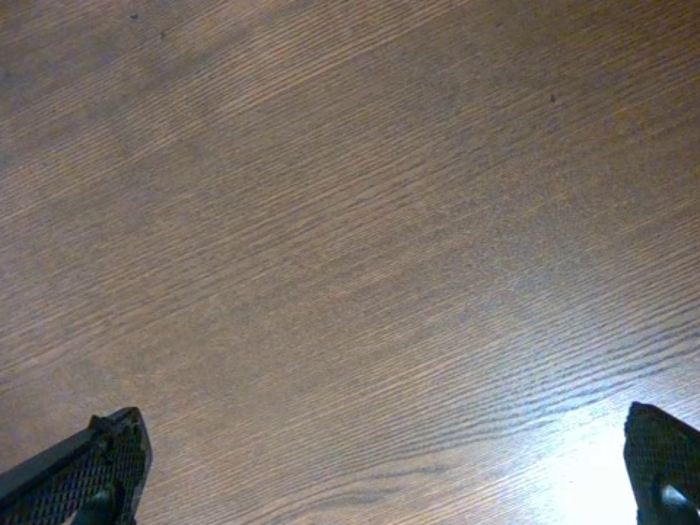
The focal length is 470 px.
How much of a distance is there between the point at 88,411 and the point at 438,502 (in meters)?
0.243

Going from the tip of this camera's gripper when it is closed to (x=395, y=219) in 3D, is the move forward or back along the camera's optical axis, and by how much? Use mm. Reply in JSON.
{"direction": "forward", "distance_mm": 216}

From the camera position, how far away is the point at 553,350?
30.2 cm

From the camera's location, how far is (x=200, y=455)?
0.323 m

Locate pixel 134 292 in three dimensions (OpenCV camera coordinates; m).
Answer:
(-0.144, 0.020, 0.326)

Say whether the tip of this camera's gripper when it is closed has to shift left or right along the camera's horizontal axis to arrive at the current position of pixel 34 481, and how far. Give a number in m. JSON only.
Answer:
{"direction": "left", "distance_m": 0.051}

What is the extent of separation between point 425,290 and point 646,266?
145 millimetres

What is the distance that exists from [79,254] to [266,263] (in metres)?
0.129

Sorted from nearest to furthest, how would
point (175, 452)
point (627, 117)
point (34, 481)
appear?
point (34, 481) < point (627, 117) < point (175, 452)

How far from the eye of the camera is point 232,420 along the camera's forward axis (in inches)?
12.62

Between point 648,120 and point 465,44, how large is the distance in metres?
0.129

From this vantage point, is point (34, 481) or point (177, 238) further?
point (177, 238)

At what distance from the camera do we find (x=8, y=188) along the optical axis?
0.334 metres

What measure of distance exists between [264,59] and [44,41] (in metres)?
0.153

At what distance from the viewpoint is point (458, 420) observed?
0.308 meters

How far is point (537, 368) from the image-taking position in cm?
30.3

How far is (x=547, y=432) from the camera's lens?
30.3cm

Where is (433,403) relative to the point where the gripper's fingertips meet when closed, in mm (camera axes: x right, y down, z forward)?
(51, 58, 214)

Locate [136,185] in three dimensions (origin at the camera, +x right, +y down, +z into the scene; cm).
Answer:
(-14.3, -5.2, 32.6)

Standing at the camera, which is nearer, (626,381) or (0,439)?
(626,381)

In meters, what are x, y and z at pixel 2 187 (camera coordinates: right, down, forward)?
(-0.238, -0.052, 0.334)

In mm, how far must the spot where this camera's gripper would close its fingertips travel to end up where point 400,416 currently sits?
228

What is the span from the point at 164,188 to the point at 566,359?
0.290 metres

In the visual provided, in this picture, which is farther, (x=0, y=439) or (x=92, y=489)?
(x=0, y=439)

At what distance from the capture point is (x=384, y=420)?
0.312m

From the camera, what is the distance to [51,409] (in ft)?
1.087

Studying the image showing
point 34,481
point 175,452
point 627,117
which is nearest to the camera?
point 34,481
